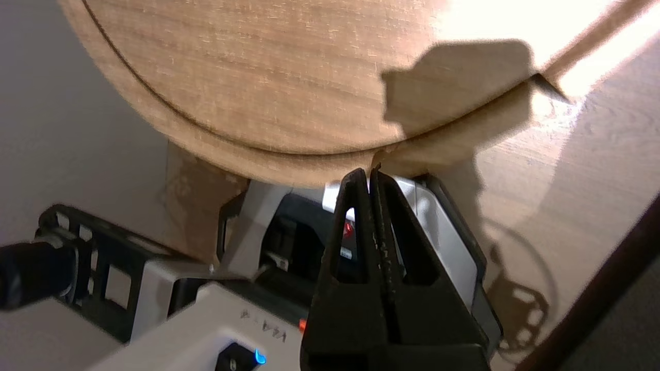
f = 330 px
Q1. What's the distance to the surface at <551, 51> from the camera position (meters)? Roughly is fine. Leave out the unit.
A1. 0.12

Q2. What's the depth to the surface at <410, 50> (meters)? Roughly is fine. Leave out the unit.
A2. 0.15

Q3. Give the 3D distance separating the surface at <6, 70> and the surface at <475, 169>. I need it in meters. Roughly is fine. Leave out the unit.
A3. 0.98

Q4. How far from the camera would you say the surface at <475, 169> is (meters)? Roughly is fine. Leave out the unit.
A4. 0.69

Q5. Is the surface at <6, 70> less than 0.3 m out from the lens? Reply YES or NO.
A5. NO

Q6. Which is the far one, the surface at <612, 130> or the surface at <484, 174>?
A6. surface at <484, 174>

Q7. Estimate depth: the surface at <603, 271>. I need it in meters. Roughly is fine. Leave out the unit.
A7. 0.62

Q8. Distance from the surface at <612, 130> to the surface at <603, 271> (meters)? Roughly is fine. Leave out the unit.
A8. 0.27

